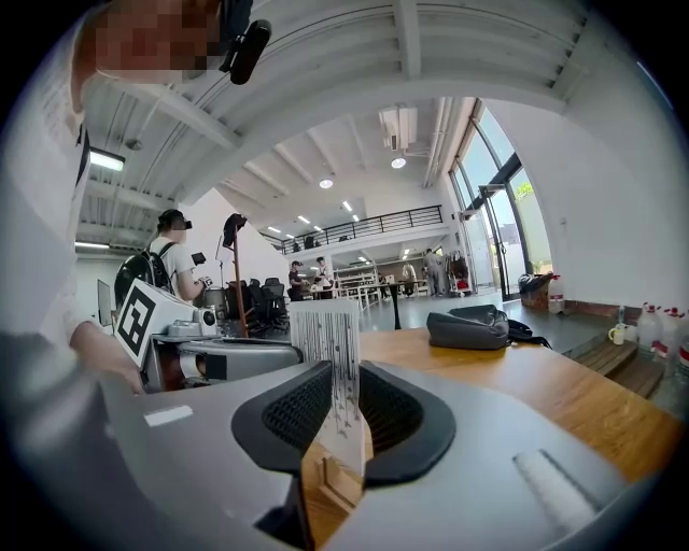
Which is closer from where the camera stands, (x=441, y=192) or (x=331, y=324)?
(x=331, y=324)

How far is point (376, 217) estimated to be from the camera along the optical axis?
594.7cm

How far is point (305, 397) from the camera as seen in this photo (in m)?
0.07

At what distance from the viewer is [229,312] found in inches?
99.23

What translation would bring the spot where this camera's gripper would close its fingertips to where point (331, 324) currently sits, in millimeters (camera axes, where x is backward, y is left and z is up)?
(-3, 3, 22)

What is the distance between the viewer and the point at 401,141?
3.54 m

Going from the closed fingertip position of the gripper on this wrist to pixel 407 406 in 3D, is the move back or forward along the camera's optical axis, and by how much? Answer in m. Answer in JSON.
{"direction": "back", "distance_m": 0.048}

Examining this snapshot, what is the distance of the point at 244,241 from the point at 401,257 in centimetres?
526.8

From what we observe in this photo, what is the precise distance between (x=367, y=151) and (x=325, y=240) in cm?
359.1

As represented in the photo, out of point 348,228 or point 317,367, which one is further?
point 348,228

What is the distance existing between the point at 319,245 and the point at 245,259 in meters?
3.36

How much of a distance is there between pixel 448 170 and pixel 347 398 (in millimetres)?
6834

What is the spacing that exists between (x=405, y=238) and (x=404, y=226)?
483 millimetres

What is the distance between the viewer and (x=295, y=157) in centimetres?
455.0

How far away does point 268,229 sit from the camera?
6.39m

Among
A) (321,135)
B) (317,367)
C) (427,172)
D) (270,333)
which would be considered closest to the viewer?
(317,367)

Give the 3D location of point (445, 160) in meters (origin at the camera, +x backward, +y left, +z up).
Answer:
(-3.984, -3.140, 3.734)

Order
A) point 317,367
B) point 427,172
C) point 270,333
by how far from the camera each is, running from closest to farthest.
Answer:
point 317,367 < point 270,333 < point 427,172

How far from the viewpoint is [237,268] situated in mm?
1067

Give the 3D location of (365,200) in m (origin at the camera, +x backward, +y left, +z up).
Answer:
(-5.888, -0.772, 3.030)

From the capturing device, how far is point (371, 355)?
24.14 inches

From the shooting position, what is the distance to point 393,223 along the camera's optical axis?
592.5cm

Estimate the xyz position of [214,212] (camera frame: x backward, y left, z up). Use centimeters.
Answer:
(-279.6, 280.4, 143.3)

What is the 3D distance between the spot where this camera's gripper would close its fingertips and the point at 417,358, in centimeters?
54.0

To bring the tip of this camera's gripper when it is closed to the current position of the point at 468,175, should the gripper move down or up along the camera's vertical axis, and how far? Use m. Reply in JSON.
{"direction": "up", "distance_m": 3.011}

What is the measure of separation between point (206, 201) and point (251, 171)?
8.941 ft

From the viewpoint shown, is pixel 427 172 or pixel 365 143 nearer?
pixel 365 143
